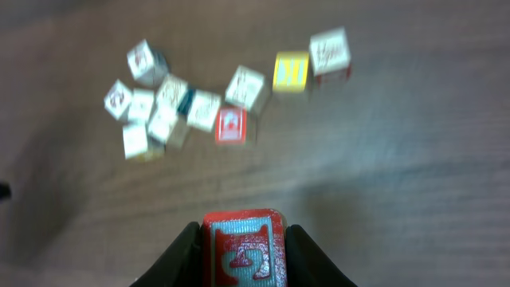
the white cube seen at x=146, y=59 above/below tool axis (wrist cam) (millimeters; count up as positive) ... 36
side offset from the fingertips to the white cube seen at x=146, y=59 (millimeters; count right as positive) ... -120
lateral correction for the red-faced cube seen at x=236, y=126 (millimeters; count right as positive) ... -16
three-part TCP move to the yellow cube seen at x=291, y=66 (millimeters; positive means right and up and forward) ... (33, 37, 163)
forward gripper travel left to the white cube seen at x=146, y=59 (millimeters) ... 226
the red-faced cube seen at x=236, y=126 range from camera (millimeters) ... 234
